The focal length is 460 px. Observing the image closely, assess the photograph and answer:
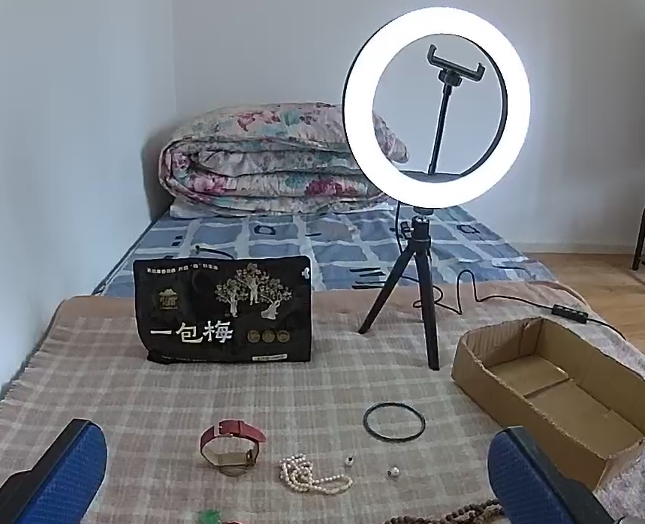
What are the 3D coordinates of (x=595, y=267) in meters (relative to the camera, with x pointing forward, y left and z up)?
(1.935, -1.305, -0.006)

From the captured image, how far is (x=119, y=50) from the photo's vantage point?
101.0 cm

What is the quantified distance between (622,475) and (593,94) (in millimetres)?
2019

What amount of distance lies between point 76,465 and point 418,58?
1.94m

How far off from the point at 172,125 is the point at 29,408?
137.9cm

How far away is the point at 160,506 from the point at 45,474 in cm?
35.8

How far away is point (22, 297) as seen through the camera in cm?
59.0

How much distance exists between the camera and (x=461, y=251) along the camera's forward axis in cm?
112.3

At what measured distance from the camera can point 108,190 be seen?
0.99 meters

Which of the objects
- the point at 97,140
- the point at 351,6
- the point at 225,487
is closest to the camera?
the point at 225,487

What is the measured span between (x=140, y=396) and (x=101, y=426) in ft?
0.23

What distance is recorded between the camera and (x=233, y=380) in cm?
57.2

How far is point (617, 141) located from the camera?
75.49 inches

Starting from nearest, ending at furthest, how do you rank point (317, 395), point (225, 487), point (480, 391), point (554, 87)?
point (225, 487), point (480, 391), point (317, 395), point (554, 87)

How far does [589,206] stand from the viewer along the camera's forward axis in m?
2.03

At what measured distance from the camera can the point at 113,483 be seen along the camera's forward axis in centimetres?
38.7

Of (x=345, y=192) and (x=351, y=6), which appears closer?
(x=345, y=192)

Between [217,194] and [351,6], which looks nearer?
[217,194]

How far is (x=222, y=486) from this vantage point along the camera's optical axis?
1.319 feet

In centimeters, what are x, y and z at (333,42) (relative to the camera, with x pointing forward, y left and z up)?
(168.6, -5.5, 86.7)

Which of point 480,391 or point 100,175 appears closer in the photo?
point 480,391

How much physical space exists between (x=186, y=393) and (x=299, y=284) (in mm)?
200

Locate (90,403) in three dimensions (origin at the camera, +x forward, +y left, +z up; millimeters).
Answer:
(503, 286, -173)
